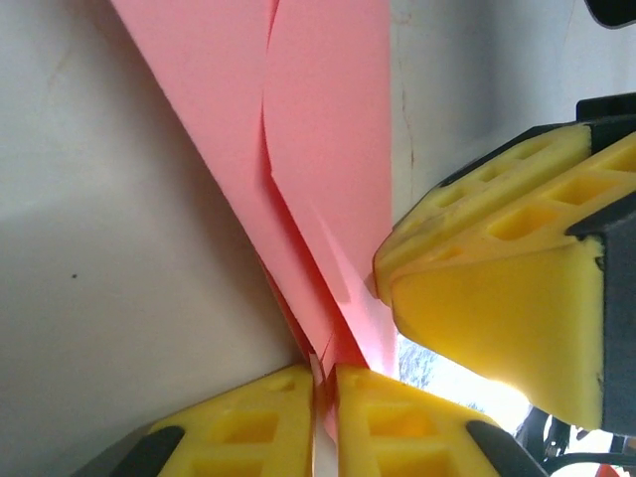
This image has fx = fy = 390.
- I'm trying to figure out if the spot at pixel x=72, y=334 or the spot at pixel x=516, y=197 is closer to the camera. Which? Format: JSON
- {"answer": "spot at pixel x=72, y=334"}
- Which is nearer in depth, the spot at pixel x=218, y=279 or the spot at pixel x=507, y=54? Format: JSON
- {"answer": "spot at pixel x=218, y=279"}
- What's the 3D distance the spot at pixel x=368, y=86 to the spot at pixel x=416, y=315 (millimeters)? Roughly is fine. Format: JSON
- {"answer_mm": 52}
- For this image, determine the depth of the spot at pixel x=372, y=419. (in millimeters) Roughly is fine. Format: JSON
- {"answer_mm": 69}
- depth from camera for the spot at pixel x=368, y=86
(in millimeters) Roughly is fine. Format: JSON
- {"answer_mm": 89}
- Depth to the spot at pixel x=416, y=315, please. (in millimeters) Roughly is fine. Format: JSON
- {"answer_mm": 80}
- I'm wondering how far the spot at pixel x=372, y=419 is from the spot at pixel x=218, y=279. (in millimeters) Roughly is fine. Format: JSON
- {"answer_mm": 38}
